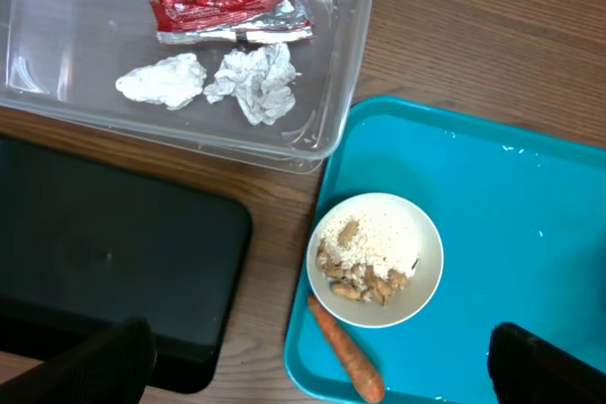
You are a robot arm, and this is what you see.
In standard image pixel coordinates, would the check x(the red-and-silver foil wrapper @ (262, 22)) < x(the carrot @ (363, 373)) pass?
Answer: Yes.
If the items were numbered upward starting from the bottom of the picture, which of the carrot @ (363, 373) or the red-and-silver foil wrapper @ (262, 22) gets the smaller number?
Answer: The carrot.
To separate the carrot @ (363, 373) from the red-and-silver foil wrapper @ (262, 22) by inserting the gripper between them, on which side of the carrot @ (363, 373) does it enter in the image, right or left?
Answer: Left.
If you pan a magnifier upward starting at the photo's bottom edge, which of the red-and-silver foil wrapper @ (262, 22) or the carrot @ (363, 373) does it pass over first?
Answer: The carrot.
